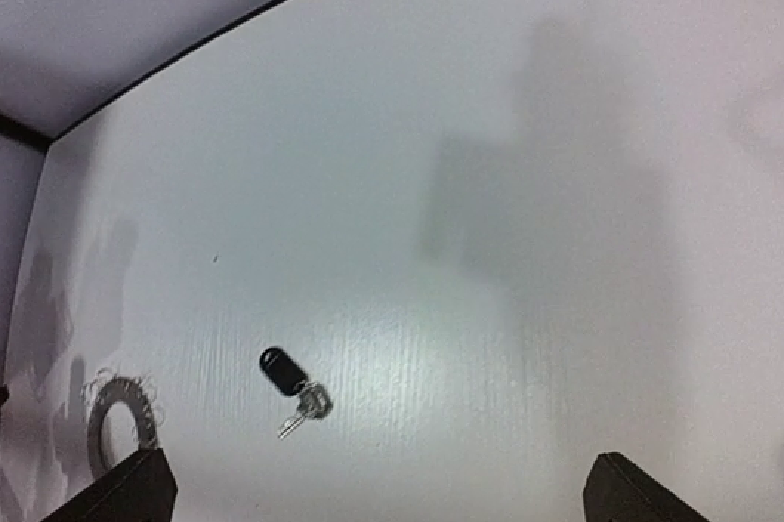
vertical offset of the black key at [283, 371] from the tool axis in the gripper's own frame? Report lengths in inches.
6.4 in down
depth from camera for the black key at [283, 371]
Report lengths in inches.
14.1 in
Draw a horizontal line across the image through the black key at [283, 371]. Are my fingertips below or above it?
Below
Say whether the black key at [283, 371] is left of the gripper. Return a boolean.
True
